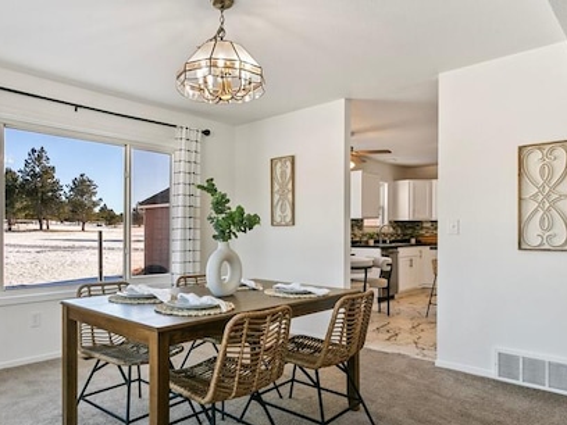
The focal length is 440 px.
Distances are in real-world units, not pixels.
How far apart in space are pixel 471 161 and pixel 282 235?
2.08 meters

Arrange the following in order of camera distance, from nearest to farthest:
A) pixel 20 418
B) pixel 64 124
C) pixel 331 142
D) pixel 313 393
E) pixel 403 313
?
pixel 20 418
pixel 313 393
pixel 64 124
pixel 331 142
pixel 403 313

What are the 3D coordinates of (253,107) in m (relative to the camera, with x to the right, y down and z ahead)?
(-0.34, -1.10, 4.72)

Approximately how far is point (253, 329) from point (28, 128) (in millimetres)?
3053

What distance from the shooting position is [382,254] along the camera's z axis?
22.9ft

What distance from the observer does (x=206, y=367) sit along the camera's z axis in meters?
2.11

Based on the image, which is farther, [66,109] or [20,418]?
[66,109]

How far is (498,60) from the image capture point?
3567mm

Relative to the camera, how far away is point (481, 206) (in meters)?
3.62

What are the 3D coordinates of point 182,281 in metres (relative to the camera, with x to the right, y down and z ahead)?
(-0.76, 0.51, 3.17)

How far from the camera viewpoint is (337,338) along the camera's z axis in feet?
8.20

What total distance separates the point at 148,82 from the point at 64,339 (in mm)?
2492

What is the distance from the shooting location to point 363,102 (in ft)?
15.3

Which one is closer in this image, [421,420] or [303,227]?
[421,420]

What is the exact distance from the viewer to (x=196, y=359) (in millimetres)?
3680

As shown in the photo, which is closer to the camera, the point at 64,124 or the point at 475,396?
the point at 475,396

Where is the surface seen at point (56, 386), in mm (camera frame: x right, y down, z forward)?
(-1630, 1250, 2918)

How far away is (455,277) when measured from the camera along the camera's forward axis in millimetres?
3708

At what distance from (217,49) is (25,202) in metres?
2.40

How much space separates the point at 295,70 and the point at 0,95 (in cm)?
239

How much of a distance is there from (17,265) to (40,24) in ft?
6.52

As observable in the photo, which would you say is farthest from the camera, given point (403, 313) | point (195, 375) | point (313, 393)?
point (403, 313)

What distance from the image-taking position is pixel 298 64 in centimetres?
356
